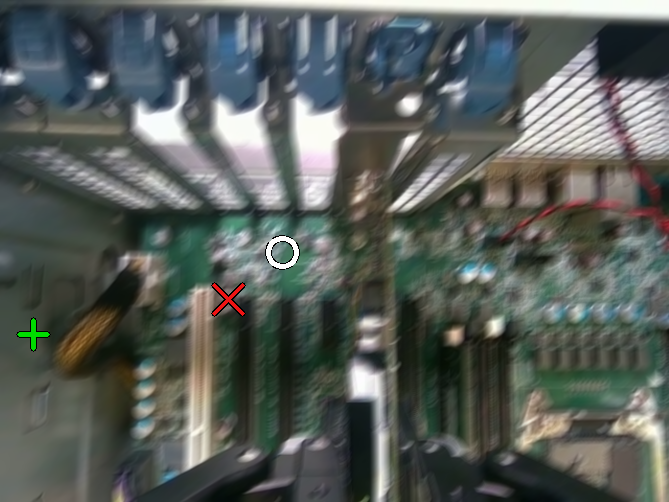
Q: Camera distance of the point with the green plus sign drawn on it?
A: 5.6 inches.
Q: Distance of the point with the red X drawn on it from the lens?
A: 8.0 inches.
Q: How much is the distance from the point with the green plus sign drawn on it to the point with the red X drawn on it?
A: 3.2 inches.
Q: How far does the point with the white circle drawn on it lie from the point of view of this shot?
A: 8.4 inches.
